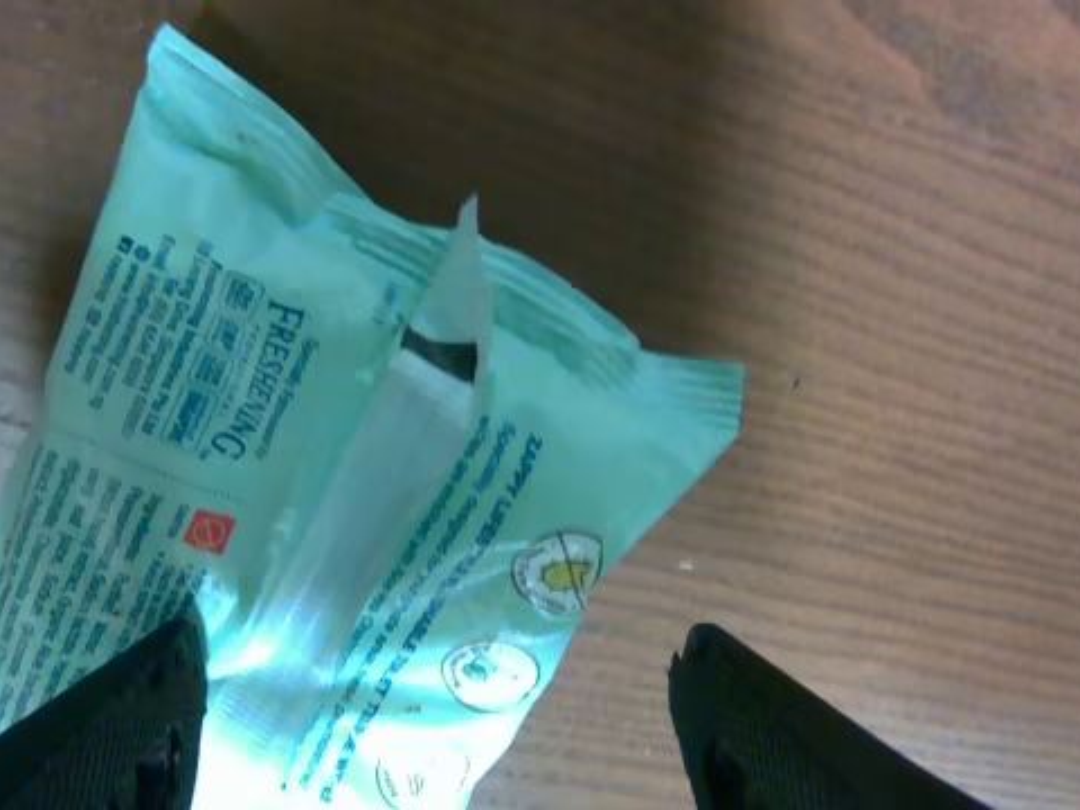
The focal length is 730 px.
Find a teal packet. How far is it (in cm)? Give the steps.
Location: (365, 442)
Edges: (38, 418), (578, 618)
Span in the image = √((578 - 38)² + (618 - 418)²) = 576 px
True span ≈ 6.9 cm
Depth = focal length × true span / span in the image = 730 × 6.9 / 576 = 8.7 cm
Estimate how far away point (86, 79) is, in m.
0.091
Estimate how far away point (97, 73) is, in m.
0.091
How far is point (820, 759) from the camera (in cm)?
6.2
